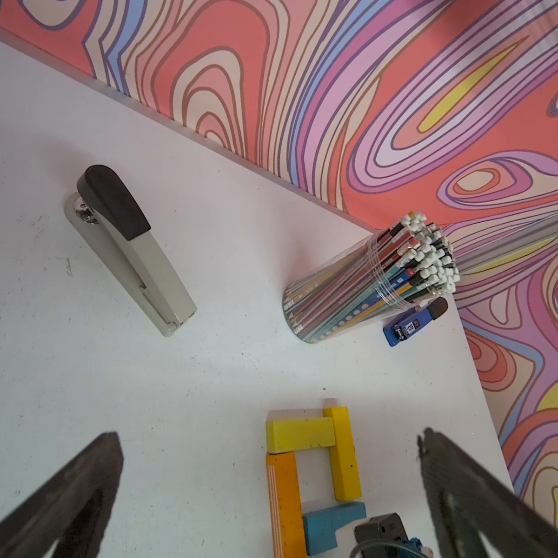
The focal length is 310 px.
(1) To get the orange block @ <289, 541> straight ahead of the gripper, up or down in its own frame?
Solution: down
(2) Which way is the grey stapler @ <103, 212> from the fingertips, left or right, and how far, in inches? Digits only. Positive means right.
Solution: -5.3
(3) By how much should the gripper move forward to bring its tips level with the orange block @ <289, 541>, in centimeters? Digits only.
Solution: 8.9
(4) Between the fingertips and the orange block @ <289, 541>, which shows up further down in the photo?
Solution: the orange block @ <289, 541>
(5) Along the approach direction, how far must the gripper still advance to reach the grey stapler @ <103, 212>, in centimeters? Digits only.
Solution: 18.7
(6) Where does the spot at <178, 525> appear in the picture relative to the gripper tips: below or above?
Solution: below
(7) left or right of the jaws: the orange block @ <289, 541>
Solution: right
